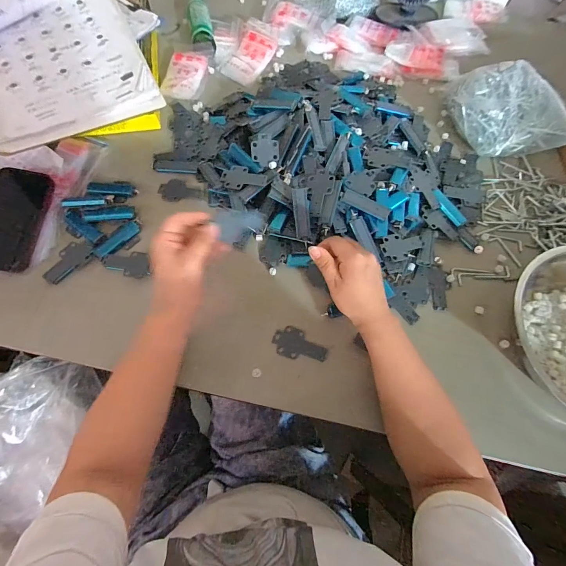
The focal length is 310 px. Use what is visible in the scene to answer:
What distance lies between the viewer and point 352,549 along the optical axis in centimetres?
28.4

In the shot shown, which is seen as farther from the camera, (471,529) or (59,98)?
(59,98)

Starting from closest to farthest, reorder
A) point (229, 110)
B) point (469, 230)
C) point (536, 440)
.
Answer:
point (536, 440), point (469, 230), point (229, 110)

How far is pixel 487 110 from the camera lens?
0.545m

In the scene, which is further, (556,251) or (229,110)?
(229,110)

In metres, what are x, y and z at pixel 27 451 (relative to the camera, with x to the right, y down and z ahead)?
(-0.540, 0.357, 0.663)

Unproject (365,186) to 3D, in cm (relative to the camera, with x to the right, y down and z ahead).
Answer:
(12.7, -15.0, 48.4)

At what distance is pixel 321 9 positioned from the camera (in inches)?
27.75

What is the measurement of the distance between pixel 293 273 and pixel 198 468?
36.8 cm

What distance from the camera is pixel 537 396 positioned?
1.382 ft

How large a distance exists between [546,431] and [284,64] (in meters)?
0.789

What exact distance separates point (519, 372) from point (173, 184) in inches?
24.02

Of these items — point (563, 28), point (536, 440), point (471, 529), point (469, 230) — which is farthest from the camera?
point (563, 28)

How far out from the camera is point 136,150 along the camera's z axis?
0.570 m

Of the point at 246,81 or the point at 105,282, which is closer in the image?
the point at 105,282

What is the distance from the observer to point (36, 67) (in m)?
0.469

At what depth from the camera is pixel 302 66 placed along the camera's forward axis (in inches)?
26.56

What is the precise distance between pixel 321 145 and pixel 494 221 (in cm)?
32.6

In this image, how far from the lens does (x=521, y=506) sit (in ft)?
2.239

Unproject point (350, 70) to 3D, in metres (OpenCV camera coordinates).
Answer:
(0.144, -0.455, 0.670)

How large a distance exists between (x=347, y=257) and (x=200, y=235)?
7.23 inches

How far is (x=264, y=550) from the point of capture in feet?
0.991

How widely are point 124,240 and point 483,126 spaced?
0.642 m
